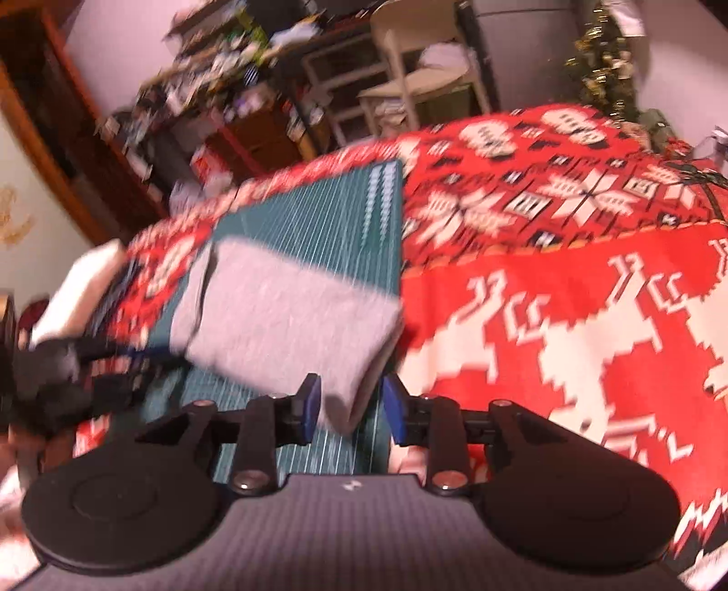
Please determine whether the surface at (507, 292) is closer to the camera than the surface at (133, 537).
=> No
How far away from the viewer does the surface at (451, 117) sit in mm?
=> 1404
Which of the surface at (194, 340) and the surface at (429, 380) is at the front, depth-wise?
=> surface at (429, 380)
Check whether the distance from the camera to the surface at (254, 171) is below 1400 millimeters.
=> No
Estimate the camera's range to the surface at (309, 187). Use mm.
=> 458
